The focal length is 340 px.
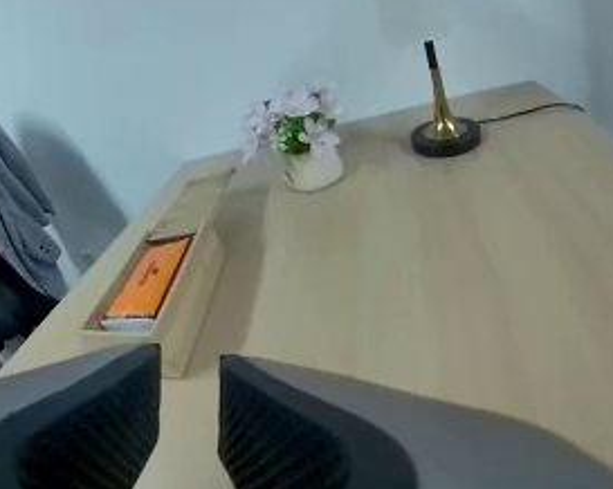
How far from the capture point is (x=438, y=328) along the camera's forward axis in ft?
1.200

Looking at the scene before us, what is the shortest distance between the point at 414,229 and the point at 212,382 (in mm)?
329

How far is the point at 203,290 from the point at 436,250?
314 mm

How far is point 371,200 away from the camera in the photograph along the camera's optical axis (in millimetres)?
581

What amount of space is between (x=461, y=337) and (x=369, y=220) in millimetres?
237

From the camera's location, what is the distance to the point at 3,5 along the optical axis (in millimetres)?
668

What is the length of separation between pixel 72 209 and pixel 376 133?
120.4 cm

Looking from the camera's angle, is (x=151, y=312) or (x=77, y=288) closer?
(x=151, y=312)

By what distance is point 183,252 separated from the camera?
1.500ft

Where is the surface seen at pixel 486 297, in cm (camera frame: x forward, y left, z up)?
(37.8, -19.4, -5.9)

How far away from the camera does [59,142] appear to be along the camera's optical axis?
99.5 cm

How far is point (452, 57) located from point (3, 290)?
5.047ft

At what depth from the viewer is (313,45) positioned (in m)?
0.782

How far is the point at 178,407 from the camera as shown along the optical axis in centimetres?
35.3

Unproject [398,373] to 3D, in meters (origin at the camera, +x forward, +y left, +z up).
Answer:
(0.340, -0.092, -0.123)

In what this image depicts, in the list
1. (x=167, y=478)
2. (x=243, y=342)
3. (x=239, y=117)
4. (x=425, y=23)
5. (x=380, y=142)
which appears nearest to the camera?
(x=167, y=478)

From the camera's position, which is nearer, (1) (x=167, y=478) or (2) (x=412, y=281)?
(1) (x=167, y=478)

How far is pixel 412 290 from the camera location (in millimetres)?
414

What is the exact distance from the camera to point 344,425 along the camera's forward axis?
0.253 feet

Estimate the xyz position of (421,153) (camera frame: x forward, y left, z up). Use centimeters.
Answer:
(65.0, -22.1, 16.4)

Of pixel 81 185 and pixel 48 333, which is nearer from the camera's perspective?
pixel 48 333

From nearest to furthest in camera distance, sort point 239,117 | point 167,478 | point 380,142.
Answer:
point 167,478 → point 380,142 → point 239,117

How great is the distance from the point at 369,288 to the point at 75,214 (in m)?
1.291
